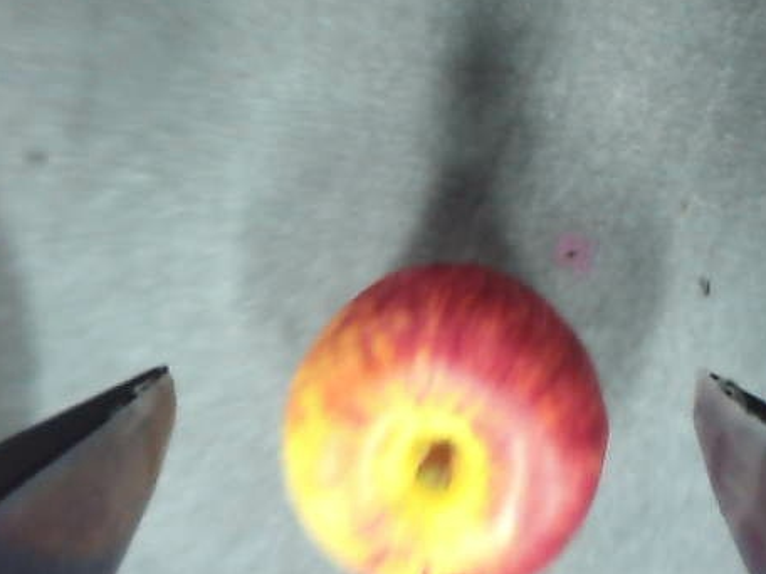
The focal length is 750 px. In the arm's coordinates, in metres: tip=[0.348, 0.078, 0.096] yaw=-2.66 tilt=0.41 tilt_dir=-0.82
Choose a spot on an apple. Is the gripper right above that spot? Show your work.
Apple: at (442, 430)
Spot straight below the gripper: (460, 374)
Error right in the picture ≈ -0.003 m
Error up in the picture ≈ -0.012 m
Picture right, in the arm's axes = (cos(yaw), sin(yaw)) = (cos(-2.66), sin(-2.66)) = (-0.886, -0.463)
Picture up, in the arm's axes = (-sin(yaw), cos(yaw)) = (0.463, -0.886)
Move = error right × picture right + error up × picture up = -0.003 × (-0.886, -0.463) + (-0.012) × (0.463, -0.886) = (-0.003, 0.012) m
New position = tip + move = (0.348, 0.078) + (-0.003, 0.012) = (0.345, 0.090) m
Distance to move = √((-0.003)² + 0.012²) = 0.012 m
Lined up (within 0.02 m)? 0.012 < 0.02, so yes
